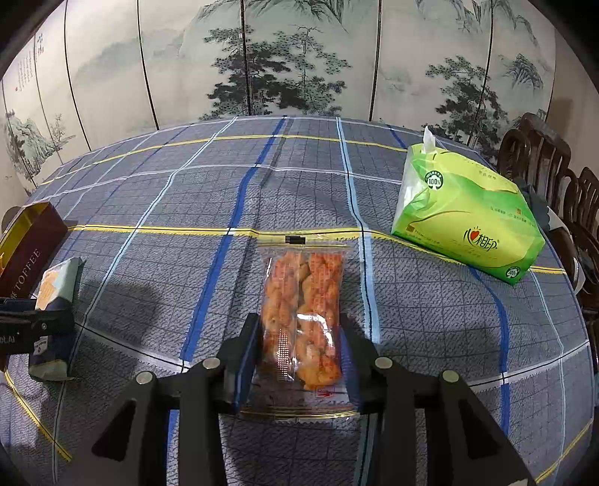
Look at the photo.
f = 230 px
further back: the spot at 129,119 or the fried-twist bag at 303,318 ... the spot at 129,119
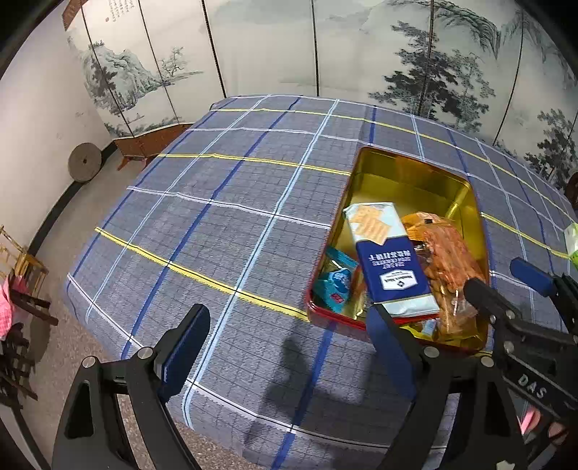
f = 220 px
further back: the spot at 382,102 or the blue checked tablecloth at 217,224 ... the spot at 382,102
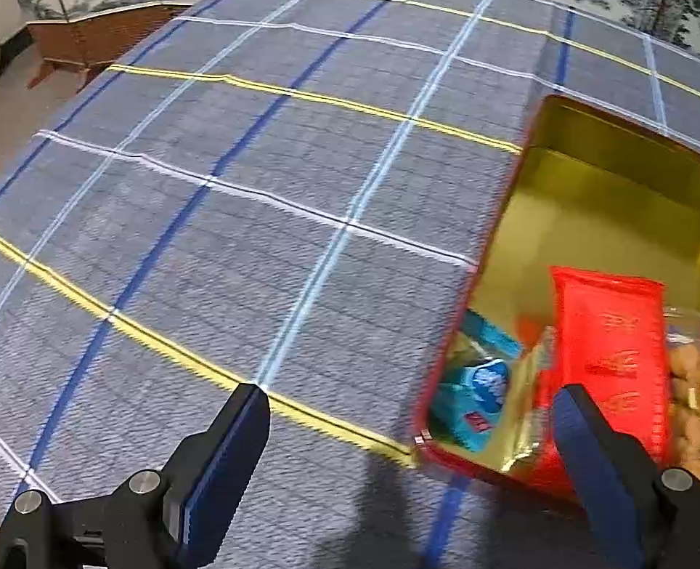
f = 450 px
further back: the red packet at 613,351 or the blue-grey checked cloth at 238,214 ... the blue-grey checked cloth
